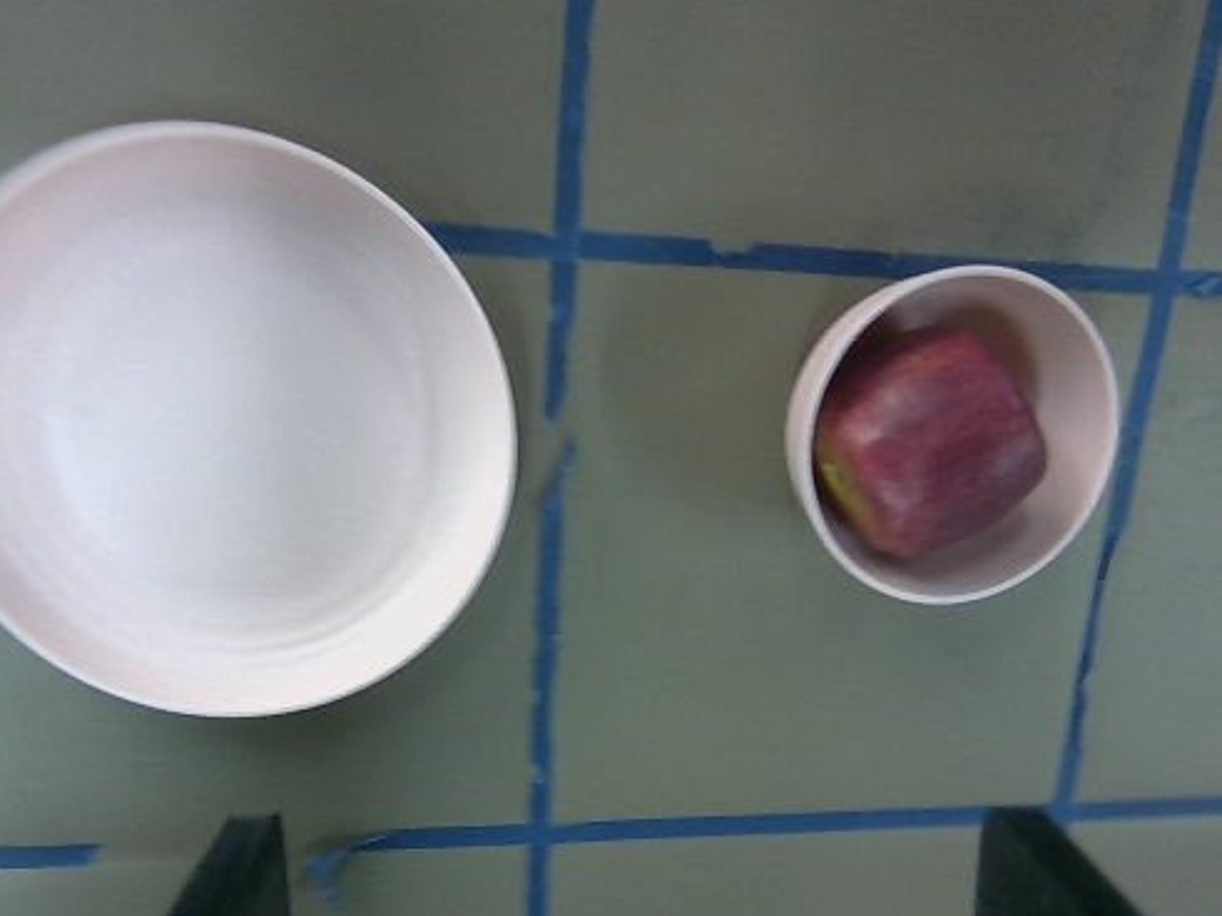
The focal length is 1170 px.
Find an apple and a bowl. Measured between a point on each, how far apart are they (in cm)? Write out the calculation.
Apple: pixel (927, 434), depth ≈ 38.4 cm
Bowl: pixel (1036, 329), depth ≈ 40.4 cm
Offset in the image plane ≈ 5.9 cm
Depth offset = 40.4 - 38.4 = 2.0 cm
Straight-line distance = √(offset in the image plane² + depth offset²) = √(5.9² + 2.0²) = 6.2 cm
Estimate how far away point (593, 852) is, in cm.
45.7
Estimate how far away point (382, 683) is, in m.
0.415
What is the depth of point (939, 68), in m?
0.384
